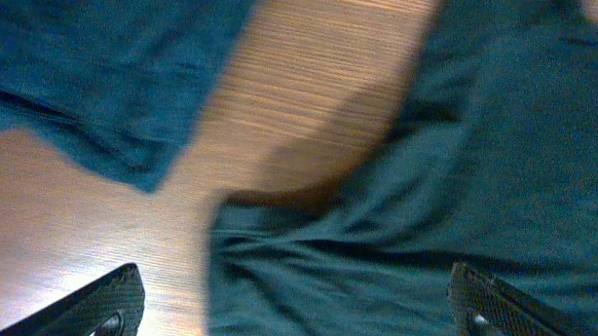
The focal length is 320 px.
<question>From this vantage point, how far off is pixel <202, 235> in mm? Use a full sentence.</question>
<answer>The camera sees pixel <202, 235> at a depth of 255 millimeters.</answer>
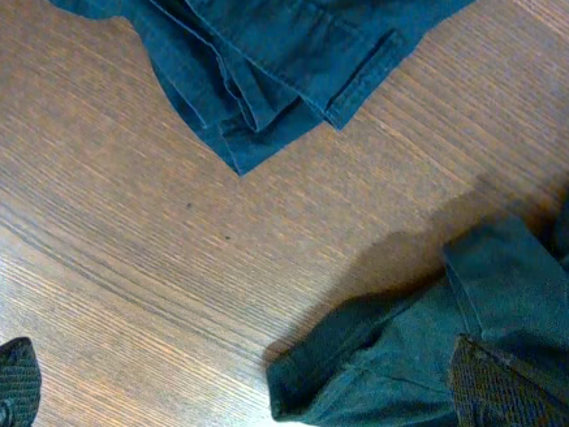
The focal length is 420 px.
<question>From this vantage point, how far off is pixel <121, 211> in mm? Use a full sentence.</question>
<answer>The camera sees pixel <121, 211> at a depth of 241 millimeters.</answer>
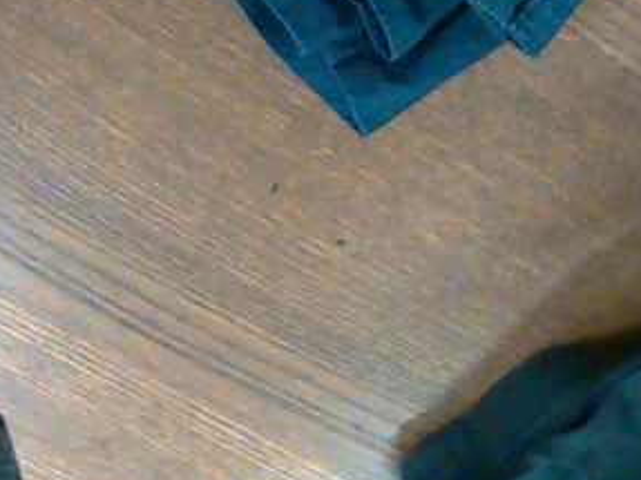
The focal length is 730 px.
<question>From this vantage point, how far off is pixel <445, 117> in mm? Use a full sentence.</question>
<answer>The camera sees pixel <445, 117> at a depth of 245 millimeters.</answer>
